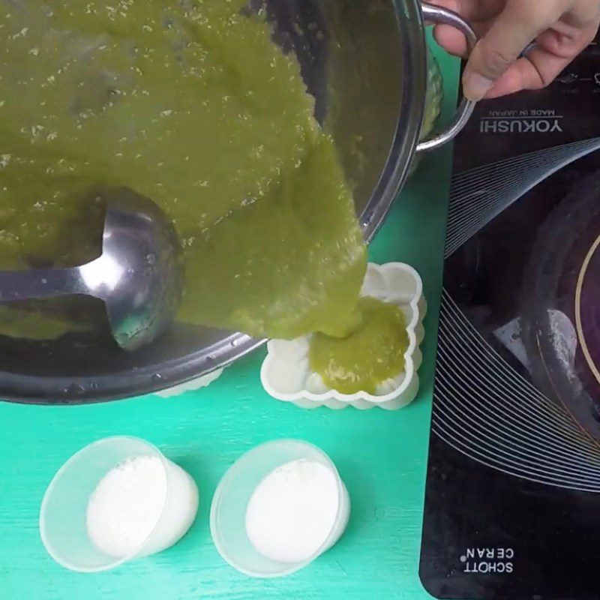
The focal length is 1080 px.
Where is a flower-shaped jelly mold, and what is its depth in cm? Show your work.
Pixel: (311, 385)
Edges: (283, 400), (425, 303)
Size in the image = √((425 − 283)² + (400 − 303)²) = 172 px
Real size ≈ 9.1 cm
Depth = focal length × real size ÷ size in the image = 1080 × 9.1 ÷ 172 = 57.1 cm
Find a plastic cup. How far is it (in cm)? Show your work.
Pixel: (77, 496)
Edges: (40, 523), (194, 483)
Size in the image = √((194 − 40)² + (523 − 483)²) = 159 px
Real size ≈ 8.4 cm
Depth = focal length × real size ÷ size in the image = 1080 × 8.4 ÷ 159 = 57.1 cm
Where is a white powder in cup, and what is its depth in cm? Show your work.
Pixel: (293, 511)
Edges: (265, 556), (322, 463)
Size in the image = √((322 − 265)² + (556 − 463)²) = 109 px
Real size ≈ 5.6 cm
Depth = focal length × real size ÷ size in the image = 1080 × 5.6 ÷ 109 = 55.5 cm
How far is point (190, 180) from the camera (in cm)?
49.3
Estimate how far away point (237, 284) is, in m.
0.486
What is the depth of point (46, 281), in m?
0.446
